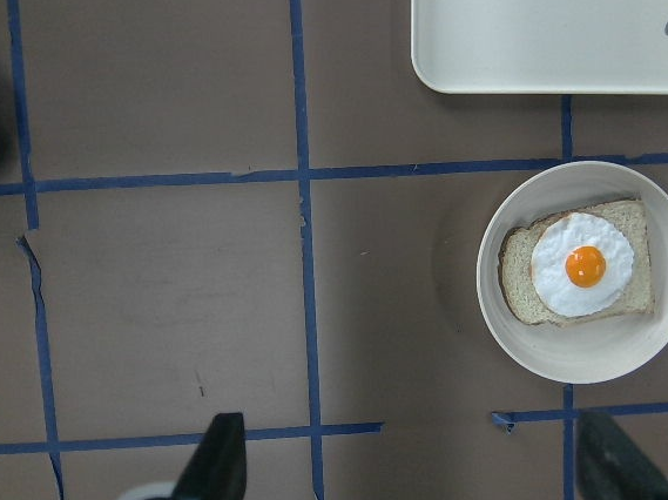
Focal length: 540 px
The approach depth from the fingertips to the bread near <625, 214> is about 33 centimetres.
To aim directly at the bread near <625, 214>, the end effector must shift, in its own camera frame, up.
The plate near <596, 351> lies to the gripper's right.
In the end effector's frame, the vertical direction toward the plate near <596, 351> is down.
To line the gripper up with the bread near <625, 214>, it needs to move 22 centimetres to the right.
